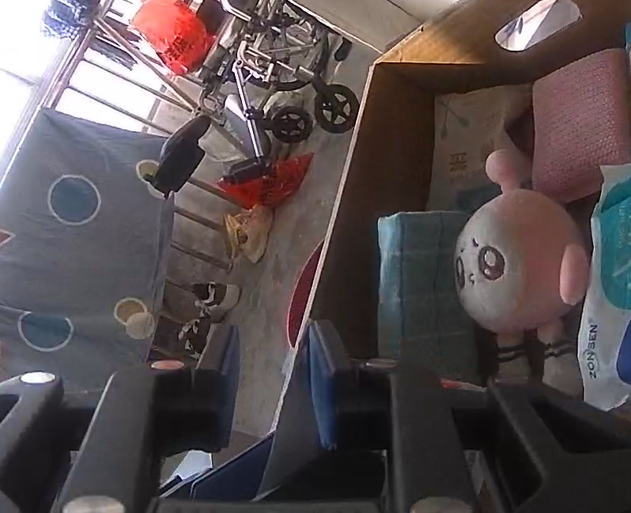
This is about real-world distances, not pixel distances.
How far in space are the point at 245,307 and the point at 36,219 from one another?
92.8cm

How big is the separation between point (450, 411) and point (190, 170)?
7.055ft

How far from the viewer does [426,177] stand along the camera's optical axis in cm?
49.2

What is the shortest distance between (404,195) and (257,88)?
5.904 ft

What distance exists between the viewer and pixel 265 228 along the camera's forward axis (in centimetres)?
232.2

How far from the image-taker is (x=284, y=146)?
7.799ft

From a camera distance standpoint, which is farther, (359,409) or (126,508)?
(359,409)

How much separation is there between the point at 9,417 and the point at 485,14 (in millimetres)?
438

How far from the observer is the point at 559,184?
1.256 ft

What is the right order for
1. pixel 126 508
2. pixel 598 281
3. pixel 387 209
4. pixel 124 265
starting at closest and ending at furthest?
pixel 126 508
pixel 598 281
pixel 387 209
pixel 124 265

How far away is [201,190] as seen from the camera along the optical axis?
8.375 ft

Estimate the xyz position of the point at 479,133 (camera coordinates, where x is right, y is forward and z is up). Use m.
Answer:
(0.133, 0.458, 0.097)

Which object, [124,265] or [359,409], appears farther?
[124,265]

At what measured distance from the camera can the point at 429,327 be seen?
1.319ft

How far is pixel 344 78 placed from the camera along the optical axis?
88.40 inches

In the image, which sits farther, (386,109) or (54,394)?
(386,109)

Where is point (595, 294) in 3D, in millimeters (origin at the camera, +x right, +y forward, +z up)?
(153, 299, -24)

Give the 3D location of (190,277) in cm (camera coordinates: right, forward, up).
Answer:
(-53.3, 251.8, -9.2)

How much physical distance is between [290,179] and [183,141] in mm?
432

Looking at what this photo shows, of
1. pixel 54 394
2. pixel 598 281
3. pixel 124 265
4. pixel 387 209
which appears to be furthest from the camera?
pixel 124 265

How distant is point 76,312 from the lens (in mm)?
2262

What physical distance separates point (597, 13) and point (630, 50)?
0.038m

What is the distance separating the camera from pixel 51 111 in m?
2.289
